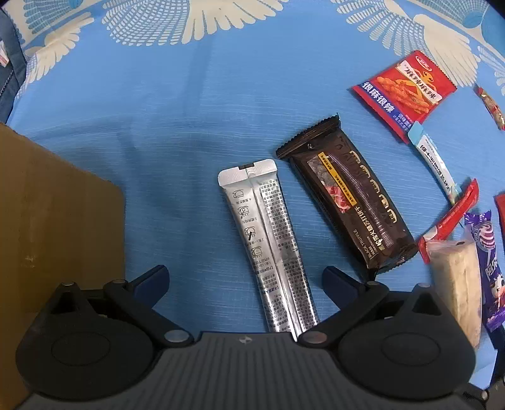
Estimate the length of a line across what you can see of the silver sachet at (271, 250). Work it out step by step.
Physical span ≈ 3.2 cm
Edges: (248, 257), (297, 244)
Span in the image = sqrt((297 - 248)^2 + (257 - 244)^2) = 51 px
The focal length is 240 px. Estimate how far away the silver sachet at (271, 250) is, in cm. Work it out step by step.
Depth = focal length * physical span / span in the image = 240 * 3.2 / 51 = 15.1 cm
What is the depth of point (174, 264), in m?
0.15
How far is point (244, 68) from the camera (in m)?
0.17
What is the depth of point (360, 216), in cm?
13.8
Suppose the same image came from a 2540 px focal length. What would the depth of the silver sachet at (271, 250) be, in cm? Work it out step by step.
Depth = focal length * physical span / span in the image = 2540 * 3.2 / 51 = 159.4 cm
